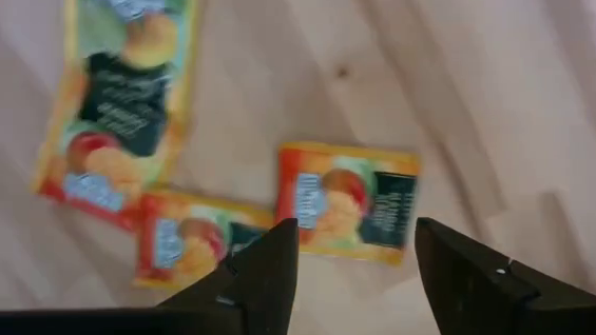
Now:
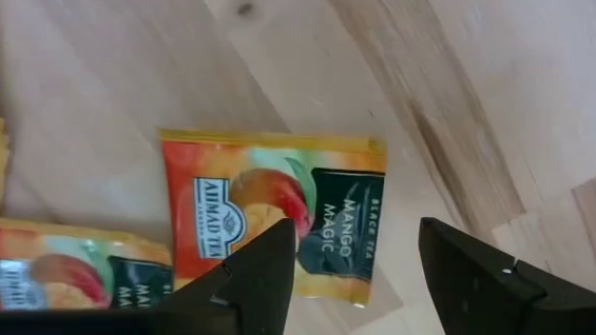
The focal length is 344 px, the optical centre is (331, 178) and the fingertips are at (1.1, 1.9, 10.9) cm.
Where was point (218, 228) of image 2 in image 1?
[309, 206]
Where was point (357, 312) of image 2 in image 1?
[391, 273]
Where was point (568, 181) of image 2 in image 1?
[536, 192]
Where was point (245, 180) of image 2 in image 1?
[330, 176]
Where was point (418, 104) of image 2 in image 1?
[441, 135]
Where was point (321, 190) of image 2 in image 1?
[376, 185]
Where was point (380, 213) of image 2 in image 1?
[411, 202]
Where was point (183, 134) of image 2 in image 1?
[295, 145]
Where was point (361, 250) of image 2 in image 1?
[398, 226]
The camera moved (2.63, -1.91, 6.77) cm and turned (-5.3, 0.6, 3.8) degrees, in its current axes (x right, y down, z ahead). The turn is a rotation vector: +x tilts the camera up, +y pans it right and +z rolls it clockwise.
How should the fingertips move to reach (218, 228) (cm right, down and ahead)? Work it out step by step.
Match in image 1: (309, 206)
Lens distortion: small
With the camera's turn undone = (309, 206) rotated by (5.3, -0.6, -3.8) degrees = (306, 176)
Shift in x = 306 - 218 = 88 px
Pixels from centre = 306 - 331 = -25 px
Depth = (focal length * move right - pixels from centre * move ahead) / shift = (344 * 2.63 - (-25) * 6.77) / 88 = (904.72 - (-169.25)) / 88 = 1073.97 / 88 = 12.2 cm
Right of the camera = (x - centre x) * depth / focal length = (218 - 331) * 12.2 / 344 = -4.0 cm
Down from the camera = (y - centre y) * depth / focal length = (228 - 178) * 12.2 / 344 = 1.8 cm
From the fingertips = (right, down, depth) - fingertips = (-4.0, 1.8, 12.2) - (1.1, 1.9, 10.9) = (-5.1, -0.1, 1.3) cm
Between the fingers? no
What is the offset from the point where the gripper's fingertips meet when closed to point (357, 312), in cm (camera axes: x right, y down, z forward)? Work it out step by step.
Match in image 1: (391, 273)
Lens distortion: small
With the camera's turn undone = (391, 273) rotated by (5.3, -0.6, -3.8) degrees = (391, 235)
Shift in y = 235 - 312 = -77 px
Pixels from centre = 235 - 178 = 57 px
Depth = (focal length * move down - pixels from centre * move ahead) / shift = (344 * (-1.91) - 57 * 6.77) / (-77) = (-657.04 - 385.89) / (-77) = -1042.93 / (-77) = 13.5 cm
Right of the camera = (x - centre x) * depth / focal length = (357 - 331) * 13.5 / 344 = 1.0 cm
Down from the camera = (y - centre y) * depth / focal length = (312 - 178) * 13.5 / 344 = 5.3 cm
From the fingertips = (right, down, depth) - fingertips = (1.0, 5.3, 13.5) - (1.1, 1.9, 10.9) = (-0.1, 3.4, 2.6) cm
Between the fingers? no
